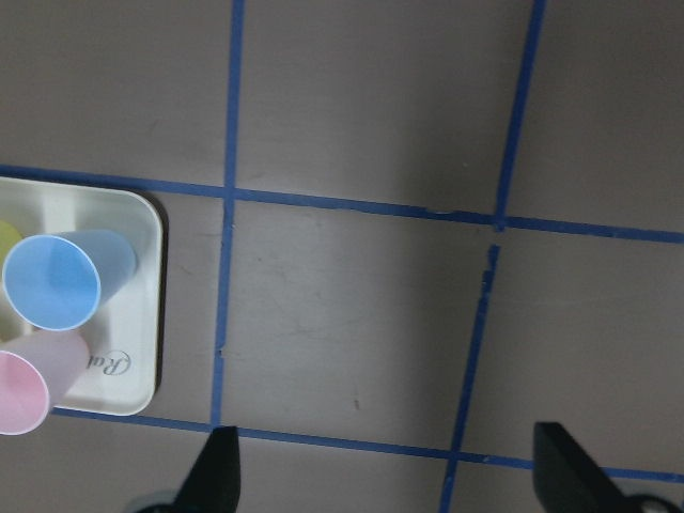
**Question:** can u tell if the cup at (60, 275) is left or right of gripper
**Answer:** Left.

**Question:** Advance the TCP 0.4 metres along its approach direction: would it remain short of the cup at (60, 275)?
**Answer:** Nope.

